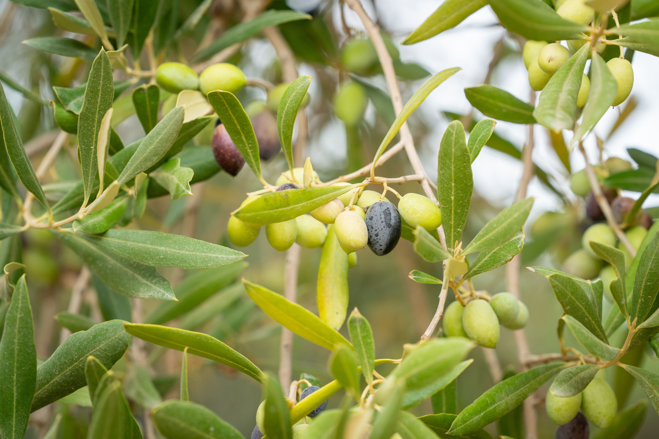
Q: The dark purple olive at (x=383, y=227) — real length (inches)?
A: about 0.7in
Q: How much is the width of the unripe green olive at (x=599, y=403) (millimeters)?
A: about 14mm
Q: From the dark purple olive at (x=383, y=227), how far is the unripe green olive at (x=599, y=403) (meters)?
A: about 0.113m
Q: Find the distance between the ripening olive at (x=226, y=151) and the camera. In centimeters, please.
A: about 22.5cm
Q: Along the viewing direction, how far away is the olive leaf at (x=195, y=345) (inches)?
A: about 7.1in
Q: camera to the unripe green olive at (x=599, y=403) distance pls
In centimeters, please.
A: about 21.8cm
